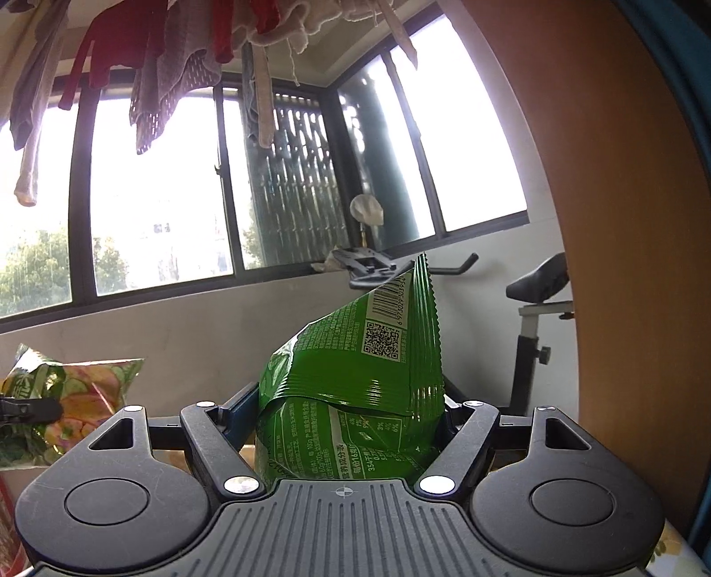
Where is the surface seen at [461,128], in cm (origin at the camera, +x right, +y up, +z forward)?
(57.9, 86.9, 133.7)

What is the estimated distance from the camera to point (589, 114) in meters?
0.368

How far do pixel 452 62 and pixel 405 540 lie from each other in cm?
184.4

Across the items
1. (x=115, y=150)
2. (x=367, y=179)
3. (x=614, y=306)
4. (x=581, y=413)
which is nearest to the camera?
(x=614, y=306)

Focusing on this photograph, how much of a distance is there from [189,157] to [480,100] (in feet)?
4.821

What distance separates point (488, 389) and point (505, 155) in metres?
1.026

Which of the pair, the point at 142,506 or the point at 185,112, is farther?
the point at 185,112

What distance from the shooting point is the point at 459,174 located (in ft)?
4.654

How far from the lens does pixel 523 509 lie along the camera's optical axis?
4.6 cm

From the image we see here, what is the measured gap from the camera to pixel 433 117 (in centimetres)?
143.9

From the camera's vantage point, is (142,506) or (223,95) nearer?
(142,506)

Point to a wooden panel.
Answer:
(622,222)

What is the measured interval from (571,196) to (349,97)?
6.451 feet

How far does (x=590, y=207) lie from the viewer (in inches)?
16.59

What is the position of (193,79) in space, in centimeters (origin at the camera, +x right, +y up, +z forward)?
(-45.9, 72.3, 77.6)

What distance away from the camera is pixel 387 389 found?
102 mm

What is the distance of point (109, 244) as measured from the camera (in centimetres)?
121.9

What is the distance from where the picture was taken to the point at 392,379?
0.103 m
